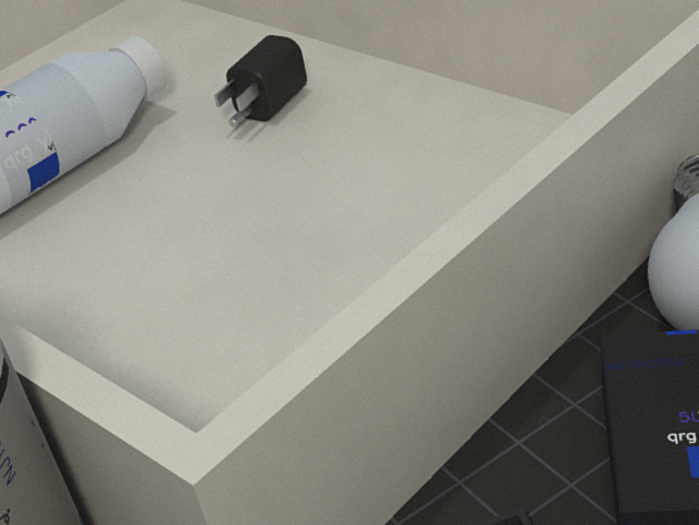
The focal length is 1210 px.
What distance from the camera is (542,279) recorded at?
412mm

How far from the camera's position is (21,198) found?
0.554 m

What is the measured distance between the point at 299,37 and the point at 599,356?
295mm

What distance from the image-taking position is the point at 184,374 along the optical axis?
0.454 m

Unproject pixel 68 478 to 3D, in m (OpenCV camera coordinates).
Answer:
(-0.088, 0.068, 0.382)

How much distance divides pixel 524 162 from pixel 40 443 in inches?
6.95

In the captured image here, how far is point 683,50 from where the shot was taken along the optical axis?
17.33 inches

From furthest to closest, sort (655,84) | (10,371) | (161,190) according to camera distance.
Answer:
(161,190) > (655,84) > (10,371)

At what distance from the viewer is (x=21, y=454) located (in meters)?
0.327

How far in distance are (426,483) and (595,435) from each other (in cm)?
5.9

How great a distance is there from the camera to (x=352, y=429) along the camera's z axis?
1.166ft

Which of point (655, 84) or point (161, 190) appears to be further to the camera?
point (161, 190)

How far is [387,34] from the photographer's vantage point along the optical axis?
608 mm

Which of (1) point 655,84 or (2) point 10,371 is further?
(1) point 655,84

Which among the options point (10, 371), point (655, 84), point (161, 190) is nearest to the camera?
point (10, 371)

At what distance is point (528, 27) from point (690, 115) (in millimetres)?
109

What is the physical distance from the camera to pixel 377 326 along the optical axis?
348 millimetres

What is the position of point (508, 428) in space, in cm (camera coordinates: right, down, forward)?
(5.4, 5.6, 41.0)

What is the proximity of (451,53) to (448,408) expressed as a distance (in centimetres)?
24.2

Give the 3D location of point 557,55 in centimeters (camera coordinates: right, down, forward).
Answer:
(9.2, -9.2, 53.8)

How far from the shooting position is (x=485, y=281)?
1.262 ft

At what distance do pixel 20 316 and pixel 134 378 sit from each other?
0.235 feet
